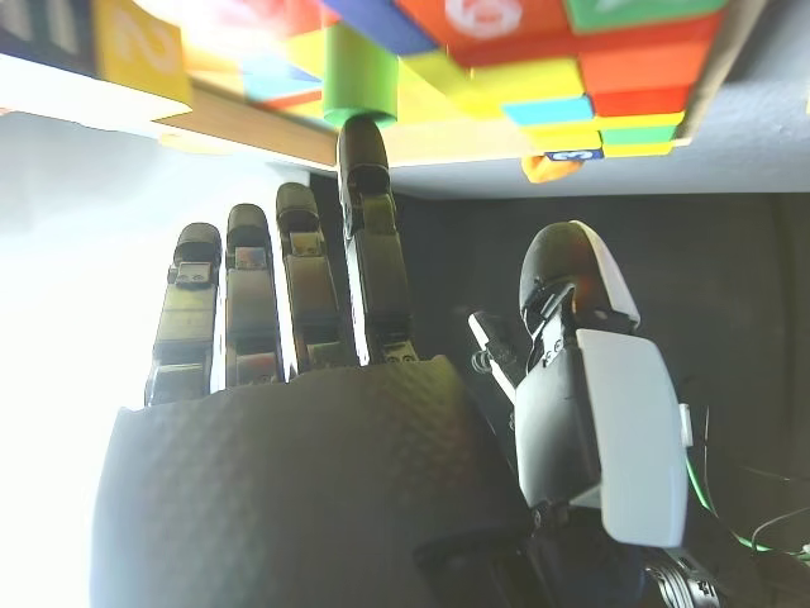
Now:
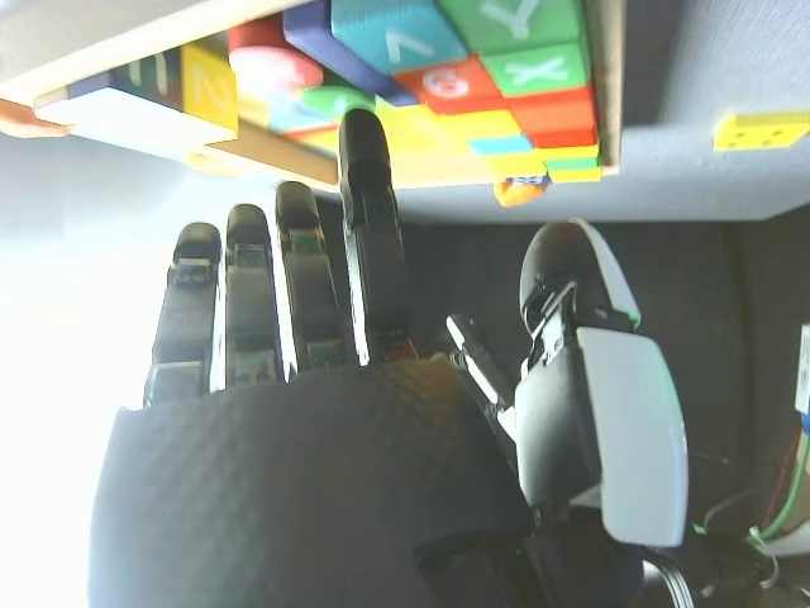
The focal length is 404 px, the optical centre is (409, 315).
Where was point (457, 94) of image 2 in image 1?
[502, 29]
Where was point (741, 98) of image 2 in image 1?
out of view
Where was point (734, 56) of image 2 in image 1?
out of view
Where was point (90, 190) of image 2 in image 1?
[61, 177]
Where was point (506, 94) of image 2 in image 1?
[579, 29]
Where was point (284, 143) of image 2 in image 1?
[266, 116]
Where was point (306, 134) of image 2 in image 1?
[295, 103]
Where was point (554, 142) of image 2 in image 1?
[626, 107]
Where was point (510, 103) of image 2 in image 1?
[581, 45]
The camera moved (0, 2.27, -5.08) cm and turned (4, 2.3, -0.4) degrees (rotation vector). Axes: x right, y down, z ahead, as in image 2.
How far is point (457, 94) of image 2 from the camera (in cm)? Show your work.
In image 1: (502, 29)
Lens distortion: too large to triangulate
Depth: about 14.8 cm
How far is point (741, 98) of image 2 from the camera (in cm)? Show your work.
In image 1: out of view, so can't triangulate
Depth: about 23.3 cm
